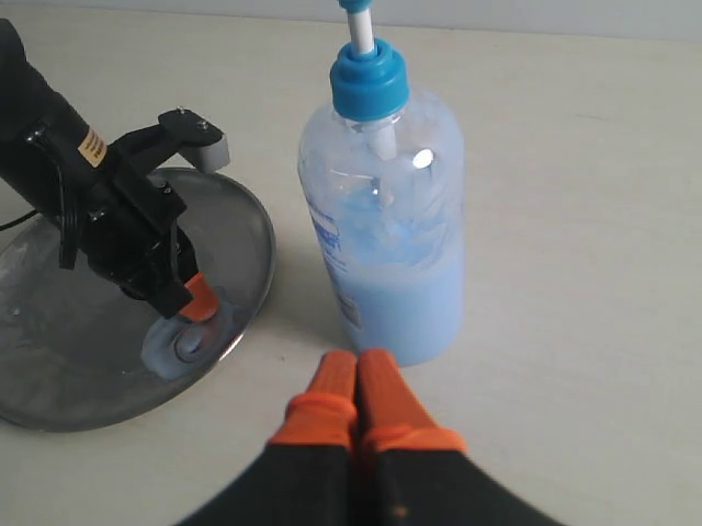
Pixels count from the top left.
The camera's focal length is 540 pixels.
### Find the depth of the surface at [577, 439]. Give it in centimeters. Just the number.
33.6

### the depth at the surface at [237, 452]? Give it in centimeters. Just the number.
36.4

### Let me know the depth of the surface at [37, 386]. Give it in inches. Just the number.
16.4

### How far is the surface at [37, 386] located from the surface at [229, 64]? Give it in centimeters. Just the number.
42.3

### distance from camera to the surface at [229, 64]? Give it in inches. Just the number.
26.2

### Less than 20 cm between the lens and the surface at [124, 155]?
no

